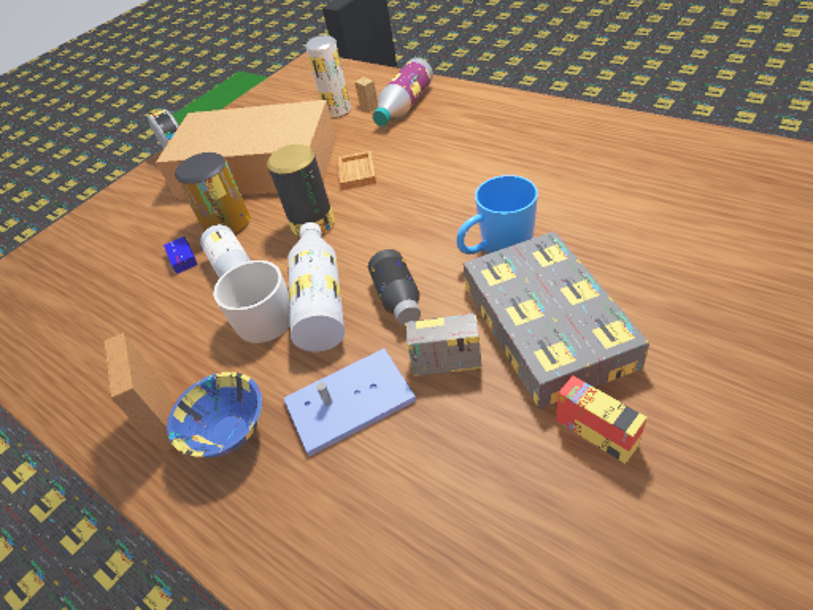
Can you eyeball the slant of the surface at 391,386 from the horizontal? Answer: approx. 0°
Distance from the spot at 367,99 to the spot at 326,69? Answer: approx. 9.1cm
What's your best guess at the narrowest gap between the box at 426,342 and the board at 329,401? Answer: approx. 1.3cm
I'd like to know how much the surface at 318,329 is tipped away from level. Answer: approx. 90°
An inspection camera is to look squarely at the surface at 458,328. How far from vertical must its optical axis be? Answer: approx. 0°
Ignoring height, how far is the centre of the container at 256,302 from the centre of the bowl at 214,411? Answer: approx. 16.7cm
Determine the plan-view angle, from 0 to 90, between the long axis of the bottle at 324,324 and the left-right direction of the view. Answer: approx. 81°
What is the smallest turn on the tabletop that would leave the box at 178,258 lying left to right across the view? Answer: approx. 61°
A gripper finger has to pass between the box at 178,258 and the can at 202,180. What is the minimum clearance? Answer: approx. 2.9cm
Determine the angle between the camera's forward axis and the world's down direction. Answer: approx. 43°
